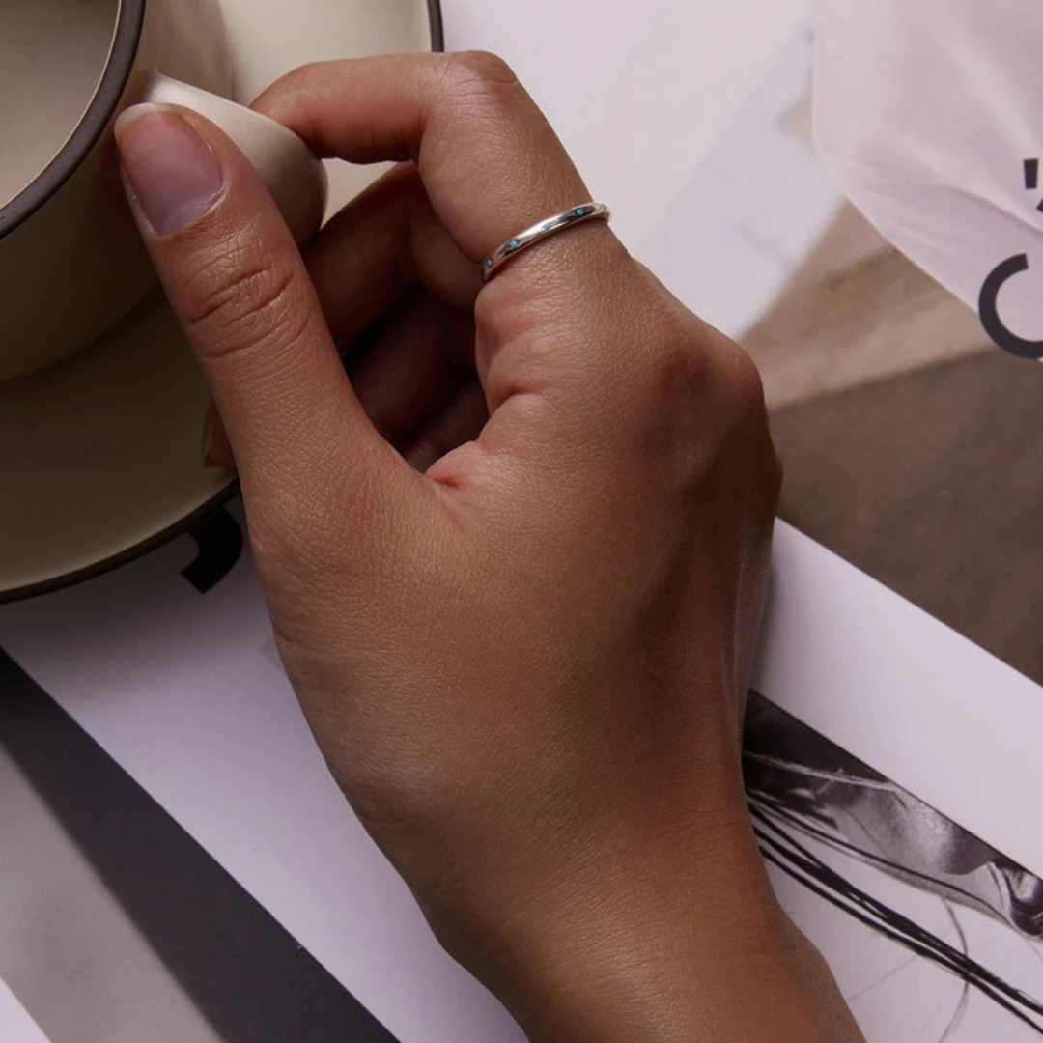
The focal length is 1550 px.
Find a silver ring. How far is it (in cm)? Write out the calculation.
Position in the image: (543, 234)
Opposite edges: (482, 265), (604, 204)
Span in the image = √((604 − 482)² + (265 − 204)²) = 136 px
True span ≈ 1.9 cm
Distance from the camera = focal length × true span ÷ span in the image = 1550 × 1.9 ÷ 136 = 21.7 cm
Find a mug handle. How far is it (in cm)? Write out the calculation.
Position in the image: (262, 151)
Opposite edges: (155, 73), (324, 209)
Span in the image = √((324 − 155)² + (209 − 73)²) = 217 px
True span ≈ 2.8 cm
Distance from the camera = focal length × true span ÷ span in the image = 1550 × 2.8 ÷ 217 = 20.0 cm
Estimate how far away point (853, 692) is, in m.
0.25
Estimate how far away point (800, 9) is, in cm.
26.1
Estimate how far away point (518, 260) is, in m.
0.21
